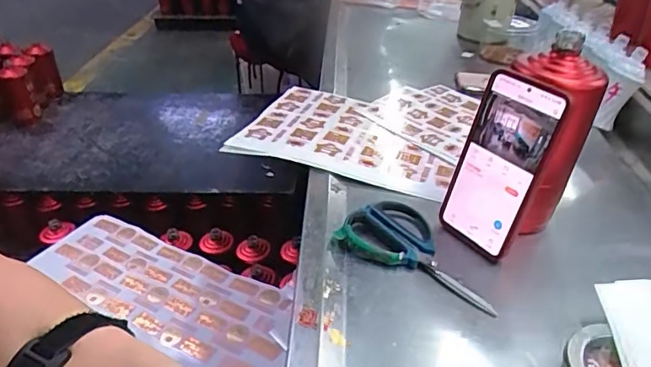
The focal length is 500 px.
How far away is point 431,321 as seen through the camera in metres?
0.421

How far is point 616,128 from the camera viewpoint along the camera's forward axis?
83.4 centimetres

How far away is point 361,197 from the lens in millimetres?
553

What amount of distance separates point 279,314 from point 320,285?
0.509 meters

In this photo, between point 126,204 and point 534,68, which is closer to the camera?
point 534,68

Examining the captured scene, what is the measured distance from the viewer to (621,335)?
15.61 inches

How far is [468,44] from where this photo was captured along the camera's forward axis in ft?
3.588

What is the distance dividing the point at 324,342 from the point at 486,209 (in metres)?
0.208

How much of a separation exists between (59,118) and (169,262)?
847 millimetres

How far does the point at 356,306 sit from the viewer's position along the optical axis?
1.425 ft

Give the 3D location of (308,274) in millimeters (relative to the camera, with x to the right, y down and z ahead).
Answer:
(-16, 82, 453)

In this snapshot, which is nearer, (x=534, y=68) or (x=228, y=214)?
(x=534, y=68)

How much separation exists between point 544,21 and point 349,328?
898mm

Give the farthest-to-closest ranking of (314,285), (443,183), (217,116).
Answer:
1. (217,116)
2. (443,183)
3. (314,285)

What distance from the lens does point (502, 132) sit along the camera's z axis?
0.468 m

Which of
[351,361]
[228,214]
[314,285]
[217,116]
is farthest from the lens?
[217,116]

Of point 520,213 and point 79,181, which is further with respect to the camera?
point 79,181

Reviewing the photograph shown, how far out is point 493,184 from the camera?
483mm

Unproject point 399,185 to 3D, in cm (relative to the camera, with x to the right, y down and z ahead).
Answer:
(8.7, 0.2, 59.4)

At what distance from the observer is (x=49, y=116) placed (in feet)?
5.331

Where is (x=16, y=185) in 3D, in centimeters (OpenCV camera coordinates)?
(-77.9, 0.4, 127.2)

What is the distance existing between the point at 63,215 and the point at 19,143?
0.363 metres

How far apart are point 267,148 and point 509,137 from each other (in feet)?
0.947
